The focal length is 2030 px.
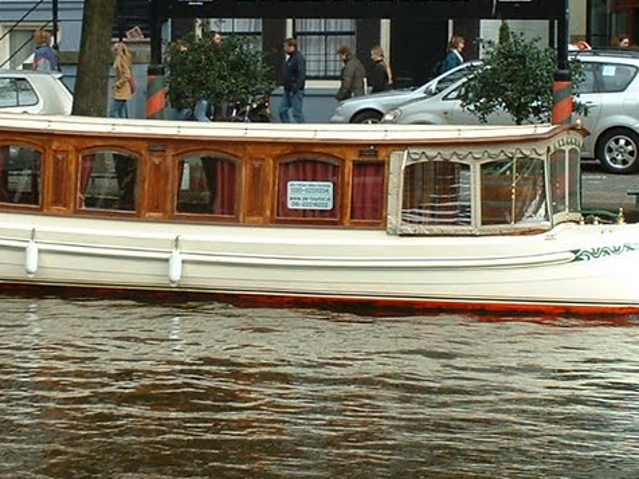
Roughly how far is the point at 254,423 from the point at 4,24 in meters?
29.8

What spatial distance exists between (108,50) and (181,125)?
789 cm

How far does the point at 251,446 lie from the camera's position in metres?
13.6

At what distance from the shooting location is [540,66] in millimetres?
25511

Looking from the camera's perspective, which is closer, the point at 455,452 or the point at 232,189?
the point at 455,452

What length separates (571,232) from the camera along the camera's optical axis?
19.5 m

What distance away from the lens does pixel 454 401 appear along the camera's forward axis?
599 inches

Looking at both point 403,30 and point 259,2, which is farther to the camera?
point 403,30

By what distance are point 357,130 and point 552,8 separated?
6.58 meters

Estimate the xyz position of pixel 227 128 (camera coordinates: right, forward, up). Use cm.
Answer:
(-91, 1999, 110)

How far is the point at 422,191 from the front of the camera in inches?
769

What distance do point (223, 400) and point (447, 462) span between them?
8.33 feet

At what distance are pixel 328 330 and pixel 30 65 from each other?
20592mm

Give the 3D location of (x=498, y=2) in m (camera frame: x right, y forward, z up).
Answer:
(2.30, 25.99, 3.05)

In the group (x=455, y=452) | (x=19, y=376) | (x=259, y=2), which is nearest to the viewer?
(x=455, y=452)

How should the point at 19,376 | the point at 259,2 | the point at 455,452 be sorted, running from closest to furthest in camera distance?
the point at 455,452, the point at 19,376, the point at 259,2

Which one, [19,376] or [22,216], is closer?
[19,376]

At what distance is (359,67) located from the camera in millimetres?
33122

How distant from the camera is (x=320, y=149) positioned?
19.8 metres

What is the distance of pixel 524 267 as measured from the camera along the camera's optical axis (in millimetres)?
19310

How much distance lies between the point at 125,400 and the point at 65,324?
3.78 m

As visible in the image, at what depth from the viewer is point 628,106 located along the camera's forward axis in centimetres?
2806

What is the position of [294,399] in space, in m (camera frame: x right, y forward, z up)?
(-0.19, 15.25, -1.20)
